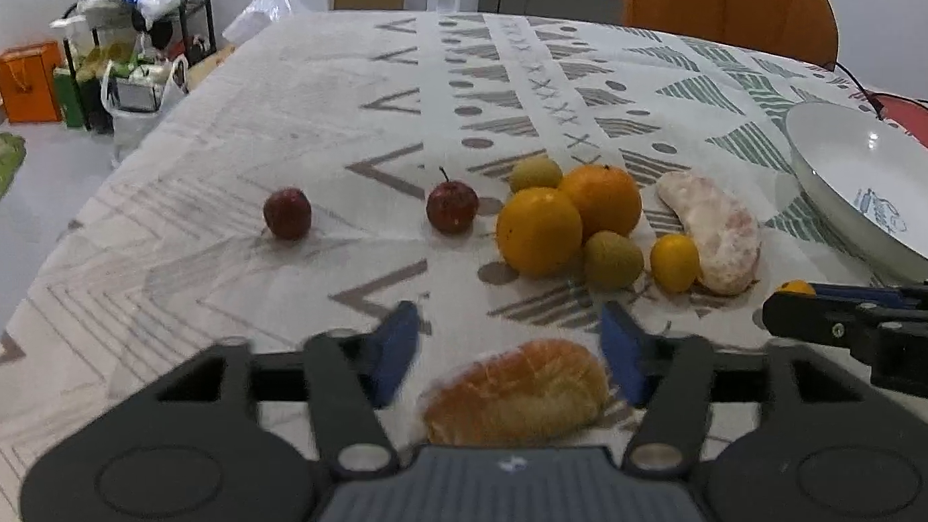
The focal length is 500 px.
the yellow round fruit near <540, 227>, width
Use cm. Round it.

4 centimetres

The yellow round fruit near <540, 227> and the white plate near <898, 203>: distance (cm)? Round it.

31 centimetres

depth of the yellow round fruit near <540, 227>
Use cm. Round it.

21 centimetres

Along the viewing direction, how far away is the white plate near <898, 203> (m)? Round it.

0.31 metres

